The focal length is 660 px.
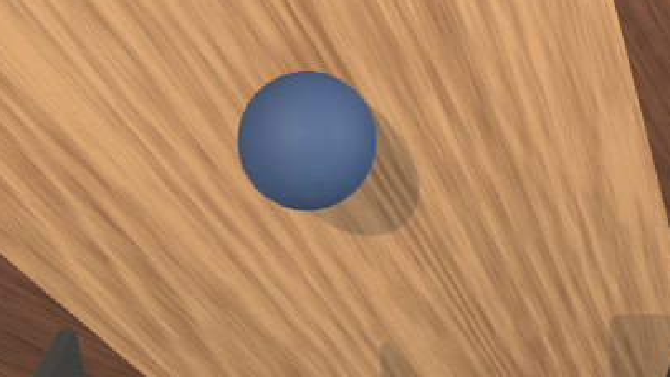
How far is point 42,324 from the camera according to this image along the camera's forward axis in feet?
0.834

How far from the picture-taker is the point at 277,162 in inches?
7.26

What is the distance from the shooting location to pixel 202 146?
0.221 meters

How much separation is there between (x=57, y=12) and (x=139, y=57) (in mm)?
26

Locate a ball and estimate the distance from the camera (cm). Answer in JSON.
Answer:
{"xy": [306, 141], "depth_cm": 18.2}

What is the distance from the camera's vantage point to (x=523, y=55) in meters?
0.226

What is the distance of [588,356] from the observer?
1.076 ft

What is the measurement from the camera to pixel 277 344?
0.282 m

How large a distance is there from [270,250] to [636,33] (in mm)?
152

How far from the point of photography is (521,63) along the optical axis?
0.227 m

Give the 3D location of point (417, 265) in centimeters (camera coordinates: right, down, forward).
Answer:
(3.4, 3.2, 27.1)

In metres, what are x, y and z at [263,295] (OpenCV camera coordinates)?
(-0.029, 0.043, 0.265)

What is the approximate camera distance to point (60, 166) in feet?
0.706
